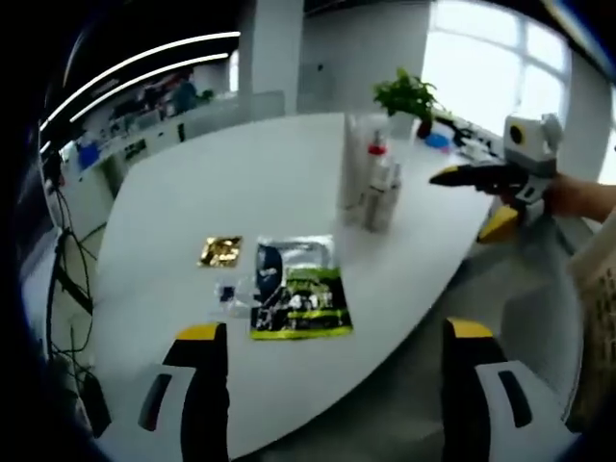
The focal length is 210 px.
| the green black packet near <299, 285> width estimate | 0.109 m |
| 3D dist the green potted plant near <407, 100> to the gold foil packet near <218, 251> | 1.017 m |
